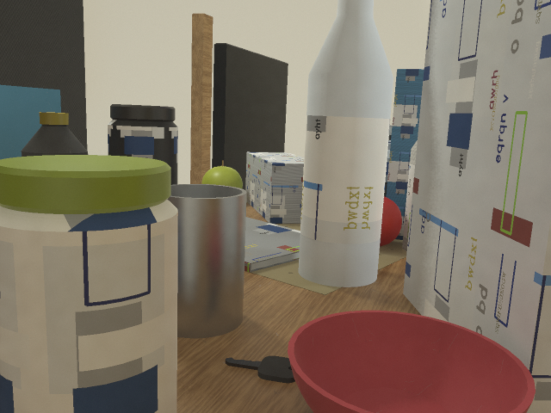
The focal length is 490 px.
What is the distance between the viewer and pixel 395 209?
56.5 cm

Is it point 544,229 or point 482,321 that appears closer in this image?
point 544,229

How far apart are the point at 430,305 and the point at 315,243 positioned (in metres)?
0.12

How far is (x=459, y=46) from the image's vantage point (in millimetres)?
330

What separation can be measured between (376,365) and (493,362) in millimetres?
62

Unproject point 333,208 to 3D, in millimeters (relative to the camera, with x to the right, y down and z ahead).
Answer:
(51, 2, 429)

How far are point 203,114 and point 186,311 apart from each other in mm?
3059

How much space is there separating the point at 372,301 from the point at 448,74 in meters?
0.19

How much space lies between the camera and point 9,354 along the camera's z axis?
178mm

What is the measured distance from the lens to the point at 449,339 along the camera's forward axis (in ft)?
0.90

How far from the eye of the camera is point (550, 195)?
0.742 feet

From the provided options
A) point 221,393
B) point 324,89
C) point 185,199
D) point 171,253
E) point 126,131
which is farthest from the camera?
point 126,131

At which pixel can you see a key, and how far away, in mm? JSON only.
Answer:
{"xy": [267, 367], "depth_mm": 289}

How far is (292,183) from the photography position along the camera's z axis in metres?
0.68

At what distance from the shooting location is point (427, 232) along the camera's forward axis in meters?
0.38

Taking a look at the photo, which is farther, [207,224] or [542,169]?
[207,224]

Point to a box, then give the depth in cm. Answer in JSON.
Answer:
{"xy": [275, 186], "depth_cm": 67.4}

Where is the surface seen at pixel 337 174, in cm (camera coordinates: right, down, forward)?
(5.3, -2.8, 42.4)

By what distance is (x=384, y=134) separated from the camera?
1.409 ft
